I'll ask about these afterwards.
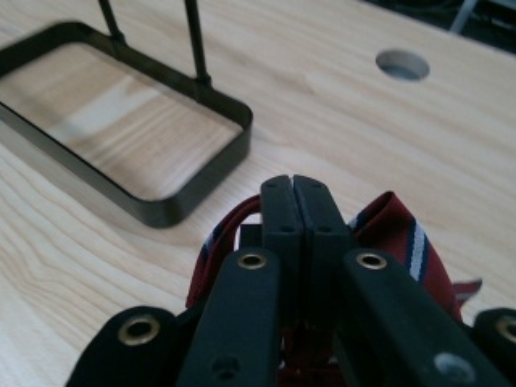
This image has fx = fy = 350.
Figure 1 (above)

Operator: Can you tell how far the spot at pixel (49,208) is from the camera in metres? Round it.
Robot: 0.22 m
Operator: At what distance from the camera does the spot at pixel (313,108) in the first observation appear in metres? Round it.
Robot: 0.28 m
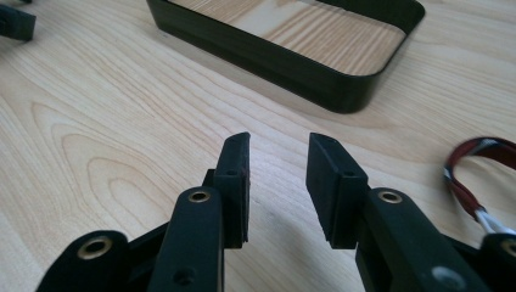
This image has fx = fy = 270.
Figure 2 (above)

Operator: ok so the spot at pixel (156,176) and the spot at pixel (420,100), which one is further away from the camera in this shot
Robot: the spot at pixel (420,100)
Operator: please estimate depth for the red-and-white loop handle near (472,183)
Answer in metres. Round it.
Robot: 0.13 m
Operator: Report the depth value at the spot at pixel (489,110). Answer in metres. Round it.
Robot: 0.16 m
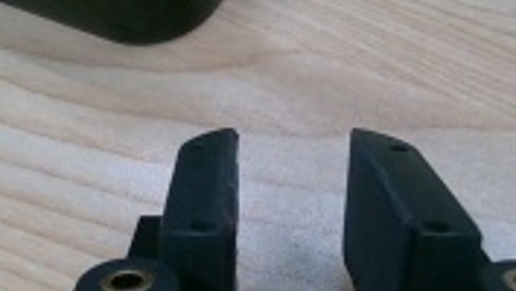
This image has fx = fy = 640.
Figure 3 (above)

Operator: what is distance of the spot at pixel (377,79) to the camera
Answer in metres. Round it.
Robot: 0.14 m
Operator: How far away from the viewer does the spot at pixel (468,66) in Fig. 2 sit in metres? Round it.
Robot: 0.18 m
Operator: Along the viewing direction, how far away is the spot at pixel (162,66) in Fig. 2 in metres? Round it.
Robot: 0.20 m
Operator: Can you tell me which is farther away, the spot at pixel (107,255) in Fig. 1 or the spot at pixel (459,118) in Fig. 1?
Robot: the spot at pixel (459,118) in Fig. 1
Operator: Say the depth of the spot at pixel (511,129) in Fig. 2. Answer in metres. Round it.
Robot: 0.15 m
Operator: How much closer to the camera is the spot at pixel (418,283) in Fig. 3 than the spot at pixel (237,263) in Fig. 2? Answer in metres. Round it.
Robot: 0.04 m
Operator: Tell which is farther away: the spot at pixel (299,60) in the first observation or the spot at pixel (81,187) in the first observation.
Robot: the spot at pixel (299,60) in the first observation
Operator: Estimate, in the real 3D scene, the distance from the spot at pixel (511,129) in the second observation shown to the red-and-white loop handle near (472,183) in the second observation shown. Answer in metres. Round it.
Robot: 0.05 m
